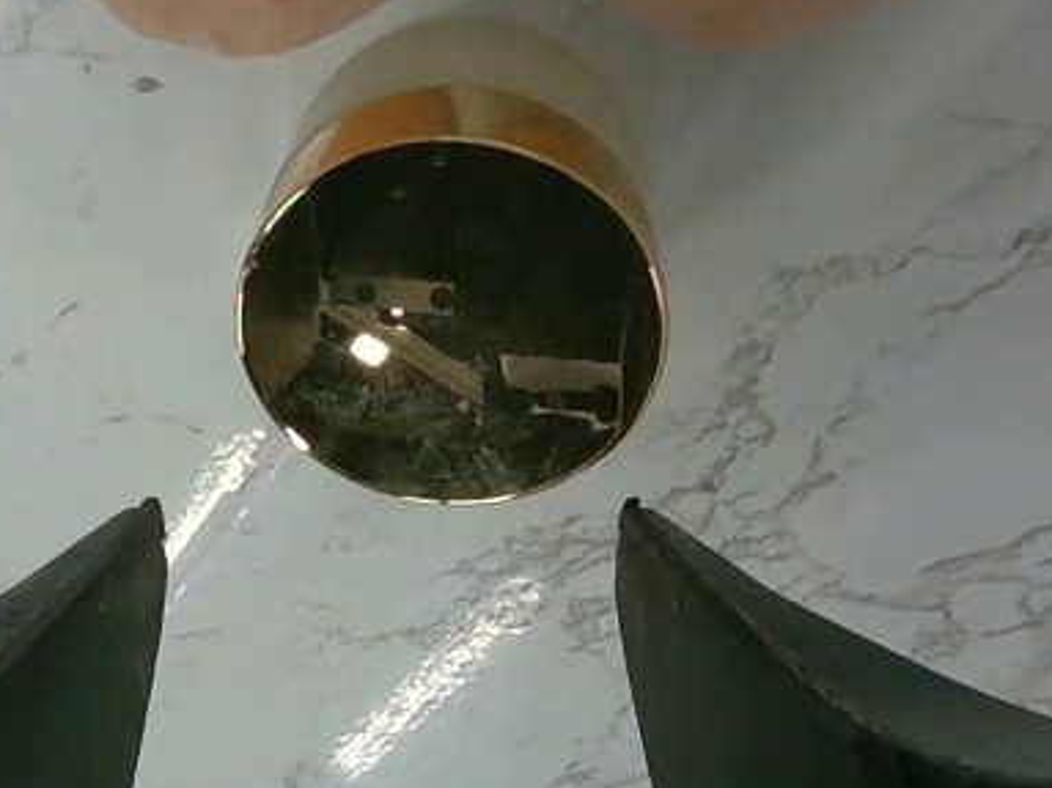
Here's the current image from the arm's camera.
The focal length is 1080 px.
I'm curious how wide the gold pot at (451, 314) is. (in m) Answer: Best guess: 0.051 metres.
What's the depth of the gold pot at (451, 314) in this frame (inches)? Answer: Approximately 5.4 inches.
